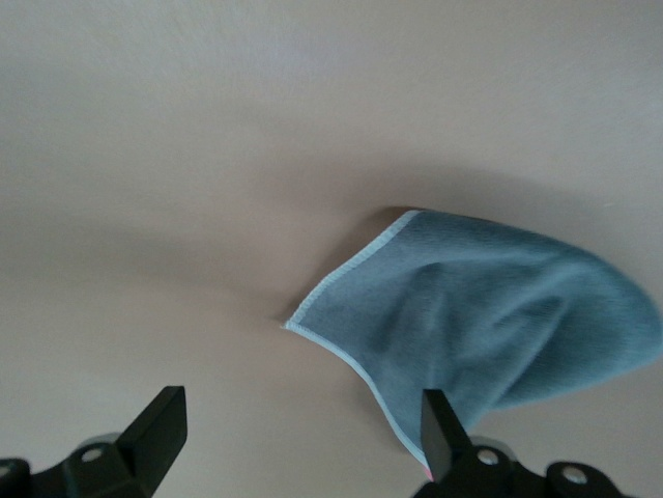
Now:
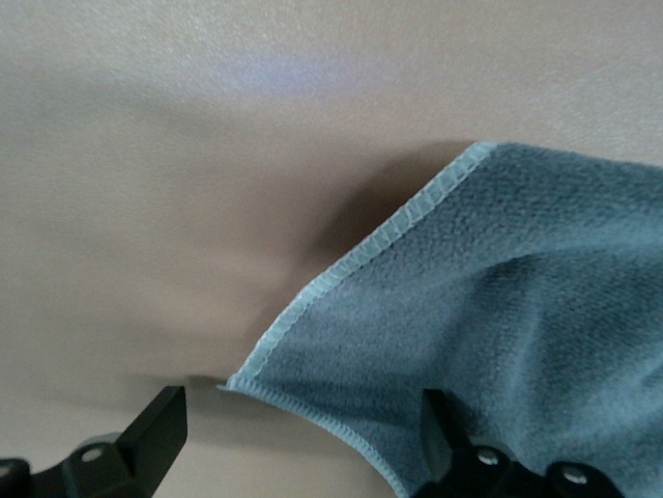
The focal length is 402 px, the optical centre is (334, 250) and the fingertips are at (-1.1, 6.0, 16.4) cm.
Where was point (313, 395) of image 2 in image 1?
[328, 334]
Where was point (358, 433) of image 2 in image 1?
[352, 356]
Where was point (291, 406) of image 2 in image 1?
[317, 339]
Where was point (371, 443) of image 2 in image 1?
[358, 361]
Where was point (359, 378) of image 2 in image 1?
[353, 325]
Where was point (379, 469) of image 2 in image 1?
[362, 375]
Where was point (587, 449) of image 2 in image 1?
[471, 364]
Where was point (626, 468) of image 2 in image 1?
[489, 372]
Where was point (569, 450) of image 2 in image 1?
[462, 364]
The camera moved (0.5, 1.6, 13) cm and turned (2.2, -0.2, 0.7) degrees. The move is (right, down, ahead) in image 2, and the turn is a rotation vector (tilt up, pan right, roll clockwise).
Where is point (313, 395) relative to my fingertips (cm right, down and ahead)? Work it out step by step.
In image 1: (328, 334)
Lens distortion: small
Without the rotation = (328, 334) rotated by (-2.2, 0.2, -0.7) degrees = (330, 350)
Disparity in y = 350 - 395 = -45 px
Pixels from centre = 350 - 250 = 100 px
Depth = (focal length · move down - pixels from centre · move ahead) / disparity = (402 · 1.6 - 100 · 13) / (-45) = (643.2 - 1300) / (-45) = -656.8 / (-45) = 14.6 cm
Right of the camera = (x - centre x) · depth / focal length = (313 - 334) · 14.6 / 402 = -0.8 cm
Down from the camera = (y - centre y) · depth / focal length = (395 - 250) · 14.6 / 402 = 5.3 cm
Offset = (right, down, depth) - fingertips = (-0.8, 5.3, 14.6) - (-1.1, 6.0, 16.4) = (0.3, -0.7, -1.8) cm
Between the fingers? yes
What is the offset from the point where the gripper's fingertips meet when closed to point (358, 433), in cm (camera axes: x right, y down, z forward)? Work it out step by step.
In image 1: (352, 356)
Lens distortion: small
Without the rotation = (352, 356) rotated by (-2.2, 0.2, -0.7) degrees = (355, 372)
Disparity in y = 372 - 433 = -61 px
Pixels from centre = 372 - 250 = 122 px
Depth = (focal length · move down - pixels from centre · move ahead) / disparity = (402 · 1.6 - 122 · 13) / (-61) = (643.2 - 1586) / (-61) = -942.8 / (-61) = 15.5 cm
Right of the camera = (x - centre x) · depth / focal length = (358 - 334) · 15.5 / 402 = 0.9 cm
Down from the camera = (y - centre y) · depth / focal length = (433 - 250) · 15.5 / 402 = 7.1 cm
Offset = (right, down, depth) - fingertips = (0.9, 7.1, 15.5) - (-1.1, 6.0, 16.4) = (2.0, 1.1, -0.9) cm
Between the fingers? maybe
